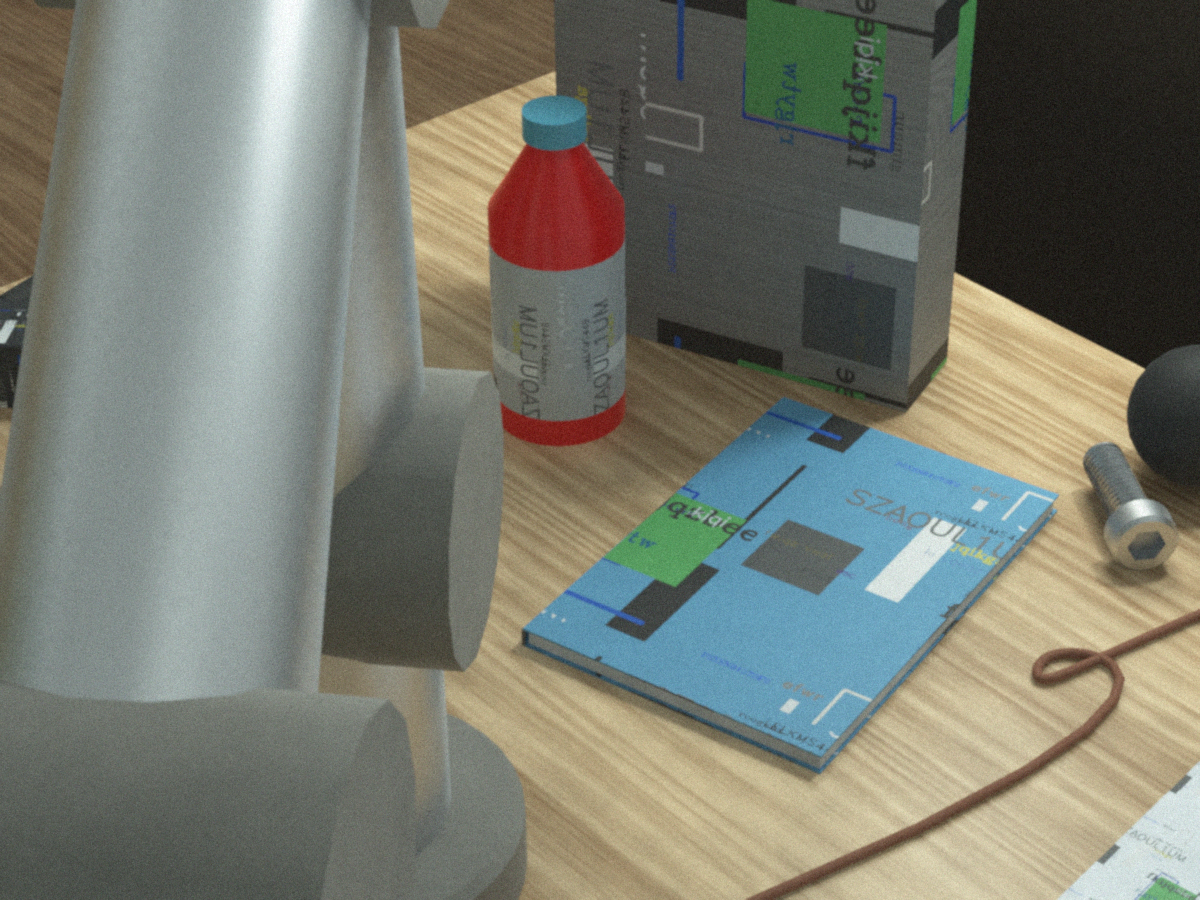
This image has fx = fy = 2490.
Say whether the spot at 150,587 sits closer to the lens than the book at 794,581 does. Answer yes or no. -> Yes.
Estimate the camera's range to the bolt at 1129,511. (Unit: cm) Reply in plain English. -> Measured from the camera, the bolt at 1129,511 is 111.5 centimeters away.
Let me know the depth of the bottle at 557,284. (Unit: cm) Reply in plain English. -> The range from the camera to the bottle at 557,284 is 116.1 centimeters.
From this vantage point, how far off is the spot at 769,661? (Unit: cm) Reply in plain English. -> The camera's distance to the spot at 769,661 comes out to 106.1 centimeters.
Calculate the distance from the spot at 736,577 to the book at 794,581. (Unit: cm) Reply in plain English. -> The straight-line distance between the spot at 736,577 and the book at 794,581 is 2.6 centimeters.
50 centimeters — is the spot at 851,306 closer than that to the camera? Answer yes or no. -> No.
